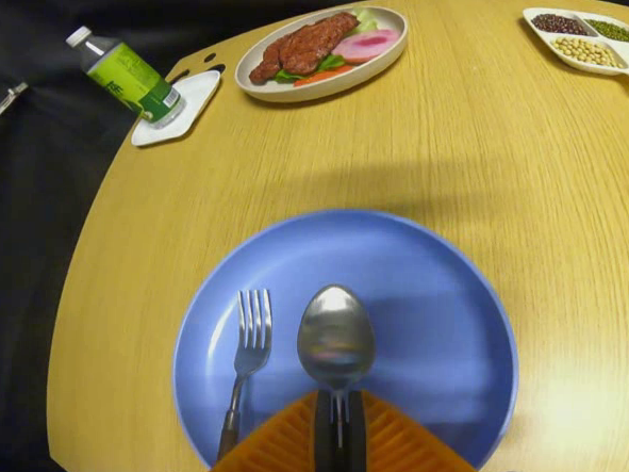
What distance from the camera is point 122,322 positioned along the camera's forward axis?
0.991ft

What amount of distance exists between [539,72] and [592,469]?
35.7cm

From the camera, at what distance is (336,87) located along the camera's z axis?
30.3 cm

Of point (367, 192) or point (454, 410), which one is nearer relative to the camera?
point (454, 410)

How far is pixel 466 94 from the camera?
0.26 m

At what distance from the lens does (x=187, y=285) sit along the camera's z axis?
0.28 meters

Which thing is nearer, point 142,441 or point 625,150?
point 625,150

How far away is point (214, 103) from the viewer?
1.377ft

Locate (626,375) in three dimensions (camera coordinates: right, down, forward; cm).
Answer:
(17.2, 8.5, 11.9)

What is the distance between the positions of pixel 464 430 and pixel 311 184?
0.742 feet

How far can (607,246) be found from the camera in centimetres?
15.9

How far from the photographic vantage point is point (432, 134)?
25.3 cm

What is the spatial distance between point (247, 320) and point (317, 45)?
335mm

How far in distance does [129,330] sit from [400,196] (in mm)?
280

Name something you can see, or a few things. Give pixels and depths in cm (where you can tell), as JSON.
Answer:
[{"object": "small white tray", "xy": [186, 111], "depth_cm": 43.0}, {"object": "spoon", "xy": [336, 344]}, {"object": "round wooden table", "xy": [505, 173], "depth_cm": 21.2}, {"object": "green bottle", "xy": [123, 75], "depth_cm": 35.2}, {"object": "blue plate", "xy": [432, 321], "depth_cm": 18.1}, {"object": "fork", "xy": [246, 364], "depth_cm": 21.0}]

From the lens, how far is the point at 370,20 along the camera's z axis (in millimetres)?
355

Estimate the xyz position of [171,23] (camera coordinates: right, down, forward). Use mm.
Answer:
(-296, -493, 534)

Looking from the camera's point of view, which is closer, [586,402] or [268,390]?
[586,402]
